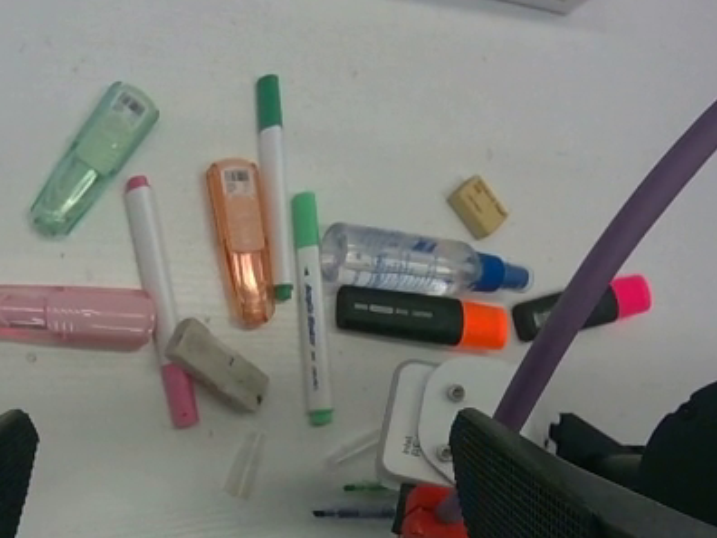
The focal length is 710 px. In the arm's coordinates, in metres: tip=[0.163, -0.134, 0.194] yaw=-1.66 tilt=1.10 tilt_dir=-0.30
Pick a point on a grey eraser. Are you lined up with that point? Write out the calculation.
Grey eraser: pixel (201, 355)
Where the gripper would land if lowered vertically: (93, 483)
Offset right in the picture: about 0.043 m
Offset up in the picture: about 0.058 m
Picture right, in the arm's axes = (cos(yaw), sin(yaw)) = (cos(-1.66), sin(-1.66)) = (-0.089, -0.996)
Picture up, in the arm's axes = (-sin(yaw), cos(yaw)) = (0.996, -0.089)
Move = offset right * picture right + offset up * picture up = 0.043 * (-0.089, -0.996) + 0.058 * (0.996, -0.089) = (0.054, -0.048) m
Target = tip + move = (0.163, -0.134) + (0.054, -0.048) = (0.217, -0.182) m
Distance to move = sqrt(0.054^2 + (-0.048)^2) = 0.072 m
Lined up (within 0.02 m)? 0.072 >= 0.02, so no
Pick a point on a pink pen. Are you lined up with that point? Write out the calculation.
Pink pen: pixel (138, 192)
Where the gripper would land if lowered vertically: (93, 483)
Offset right in the picture: about 0.012 m
Offset up in the picture: about 0.137 m
Picture right, in the arm's axes = (cos(yaw), sin(yaw)) = (cos(-1.66), sin(-1.66)) = (-0.089, -0.996)
Picture up, in the arm's axes = (-sin(yaw), cos(yaw)) = (0.996, -0.089)
Move = offset right * picture right + offset up * picture up = 0.012 * (-0.089, -0.996) + 0.137 * (0.996, -0.089) = (0.135, -0.024) m
Target = tip + move = (0.163, -0.134) + (0.135, -0.024) = (0.298, -0.158) m
Distance to move = sqrt(0.135^2 + (-0.024)^2) = 0.137 m
Lined up (within 0.02 m)? 0.137 >= 0.02, so no
